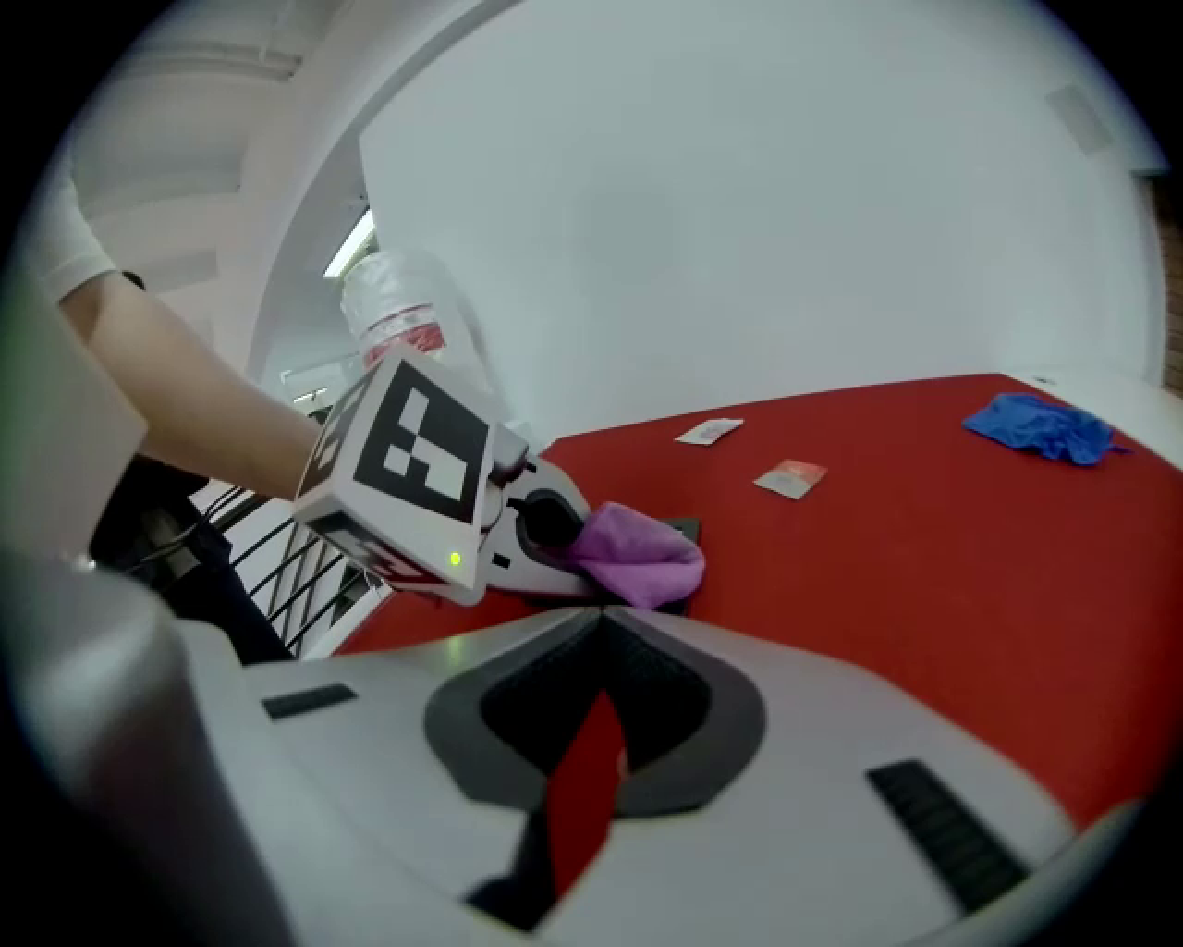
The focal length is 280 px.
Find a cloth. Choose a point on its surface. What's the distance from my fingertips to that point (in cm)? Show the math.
Where the fingertips would meet: pixel (579, 602), depth ~ 10.7 cm
Cloth: pixel (636, 550), depth ~ 19.0 cm
Ahead = object depth - fingertip depth = 19.0 - 10.7 = 8.3 cm
Right of the fingertips ~ 3.5 cm
Down from the fingertips ~ 0.2 cm
Total distance = sqrt(ahead**2 + right**2 + down**2) = sqrt(8.3**2 + 3.5**2 + 0.2**2) = 9.0 cm
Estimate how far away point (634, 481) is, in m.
0.408
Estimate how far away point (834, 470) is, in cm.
27.0
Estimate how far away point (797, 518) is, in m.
0.233
